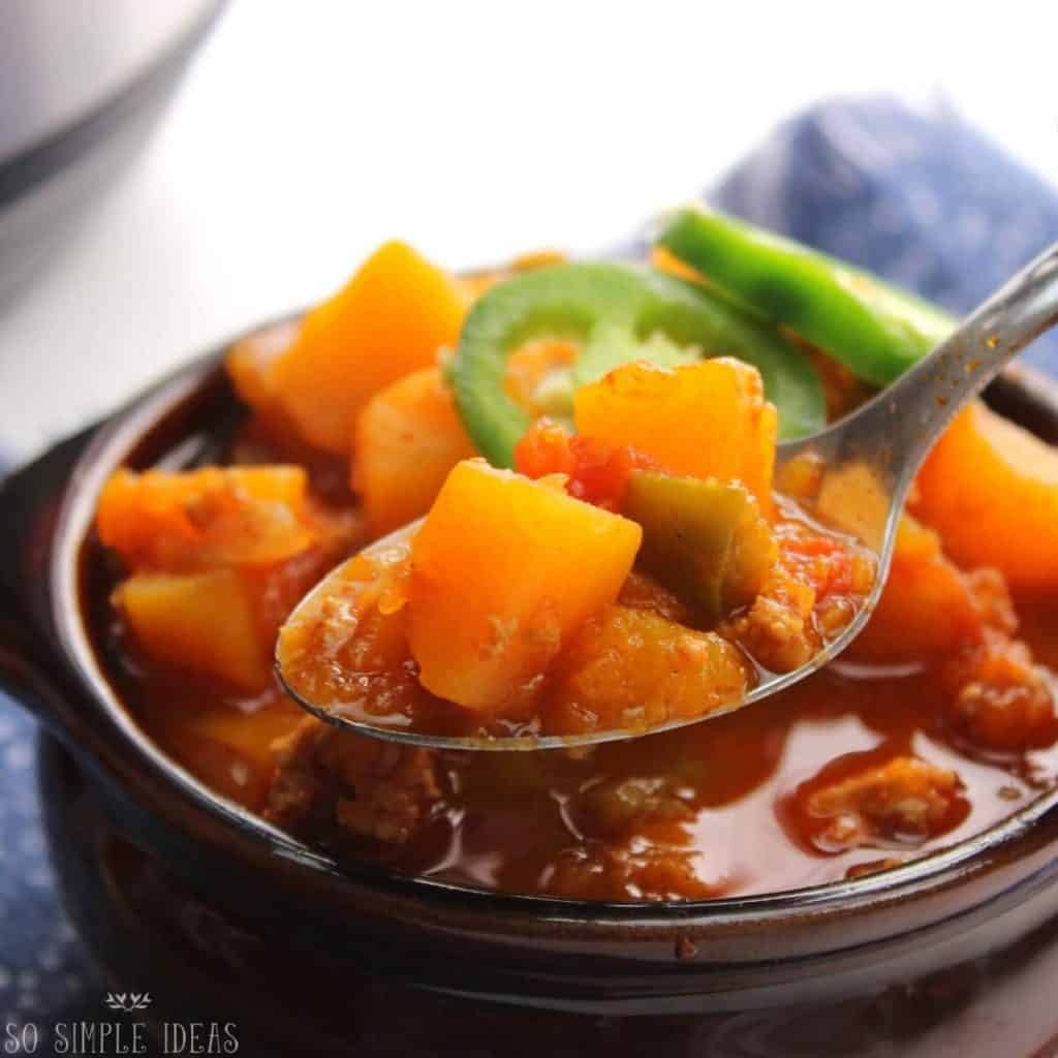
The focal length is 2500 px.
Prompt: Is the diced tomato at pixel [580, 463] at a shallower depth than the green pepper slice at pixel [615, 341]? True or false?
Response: True

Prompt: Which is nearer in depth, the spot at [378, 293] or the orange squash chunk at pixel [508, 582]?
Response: The orange squash chunk at pixel [508, 582]

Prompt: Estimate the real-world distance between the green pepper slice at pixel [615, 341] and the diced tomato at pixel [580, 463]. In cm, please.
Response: 3.9 cm

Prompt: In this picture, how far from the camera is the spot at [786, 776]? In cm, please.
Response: 24.6 cm

